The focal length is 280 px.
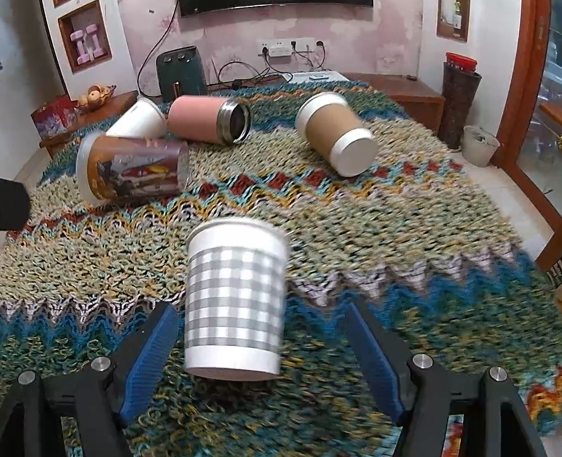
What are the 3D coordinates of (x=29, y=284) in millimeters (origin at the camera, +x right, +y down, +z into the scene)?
(-274, 62, 214)

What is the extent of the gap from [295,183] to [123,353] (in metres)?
0.248

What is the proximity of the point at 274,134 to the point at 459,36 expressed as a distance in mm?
1899

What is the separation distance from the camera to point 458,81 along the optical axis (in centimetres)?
123.7

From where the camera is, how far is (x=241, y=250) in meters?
0.157

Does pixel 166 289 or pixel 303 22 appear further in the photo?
pixel 303 22

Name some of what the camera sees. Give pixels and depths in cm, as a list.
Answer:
- white cup (139,120): 33.8 cm
- printed plastic cup (132,172): 25.4 cm
- pink steel tumbler (210,120): 32.6 cm
- knitted zigzag cloth (396,237): 24.0 cm
- brown sleeved cup (336,133): 27.2 cm
- grey-and-white checked paper cup (234,299): 14.2 cm

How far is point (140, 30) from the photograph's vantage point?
1143 mm

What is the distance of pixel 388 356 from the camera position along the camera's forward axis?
7.6 centimetres

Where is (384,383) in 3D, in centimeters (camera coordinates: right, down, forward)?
(3.2, 4.6, 7.2)

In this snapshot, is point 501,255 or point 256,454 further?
point 501,255

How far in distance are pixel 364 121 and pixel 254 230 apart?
1.053 ft

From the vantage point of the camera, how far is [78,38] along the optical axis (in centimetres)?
100.7

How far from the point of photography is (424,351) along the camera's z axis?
0.168 metres

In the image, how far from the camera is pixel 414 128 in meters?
0.381

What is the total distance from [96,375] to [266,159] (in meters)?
0.300

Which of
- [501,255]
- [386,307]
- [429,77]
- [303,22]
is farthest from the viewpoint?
[429,77]

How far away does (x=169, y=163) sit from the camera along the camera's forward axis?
260mm
